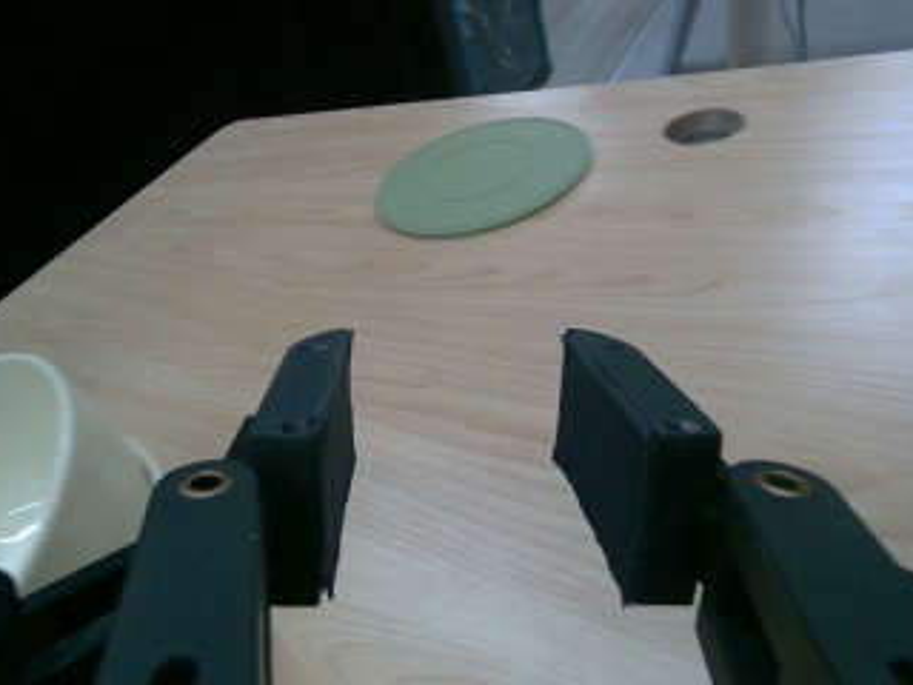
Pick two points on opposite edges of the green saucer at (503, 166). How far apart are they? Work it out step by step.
Real span: about 15.4 cm
Edges: (378, 203), (589, 151)
Apparent span = sqrt((589 - 378)^2 + (203 - 151)^2) = 217 px
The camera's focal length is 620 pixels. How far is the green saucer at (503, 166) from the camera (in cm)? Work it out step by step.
Distance = focal length * real span / apparent span = 620 * 15.4 / 217 = 44.0 cm
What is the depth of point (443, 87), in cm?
160.1
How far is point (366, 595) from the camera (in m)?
0.24
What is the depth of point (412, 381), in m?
0.32
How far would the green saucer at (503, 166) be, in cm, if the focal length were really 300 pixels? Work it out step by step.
Distance = focal length * real span / apparent span = 300 * 15.4 / 217 = 21.3 cm
